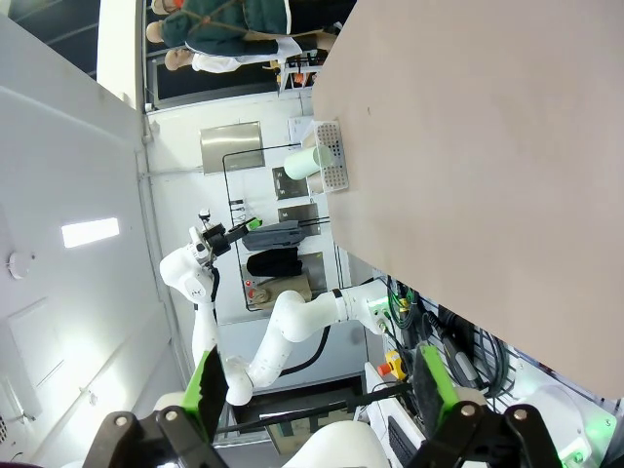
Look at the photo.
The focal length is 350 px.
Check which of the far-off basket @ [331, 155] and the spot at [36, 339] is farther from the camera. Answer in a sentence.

Between the far-off basket @ [331, 155] and the spot at [36, 339], the more distant from the lens is the spot at [36, 339].

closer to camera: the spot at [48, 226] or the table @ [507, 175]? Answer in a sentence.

The spot at [48, 226] and the table @ [507, 175] differ in depth, and the closer of them is the table @ [507, 175].

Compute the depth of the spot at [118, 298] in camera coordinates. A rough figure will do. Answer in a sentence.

The spot at [118, 298] is at a depth of 287 cm.

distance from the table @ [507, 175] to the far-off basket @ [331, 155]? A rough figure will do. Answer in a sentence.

The distance of the table @ [507, 175] from the far-off basket @ [331, 155] is about 66 cm.

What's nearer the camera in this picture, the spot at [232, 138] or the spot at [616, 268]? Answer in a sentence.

Measured from the camera, the closer of the spot at [232, 138] and the spot at [616, 268] is the spot at [616, 268].

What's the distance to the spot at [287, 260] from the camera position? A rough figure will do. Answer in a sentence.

The camera is separated from the spot at [287, 260] by 424 cm.

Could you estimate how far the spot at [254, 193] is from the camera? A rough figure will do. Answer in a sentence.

Measured from the camera, the spot at [254, 193] is 420 cm away.

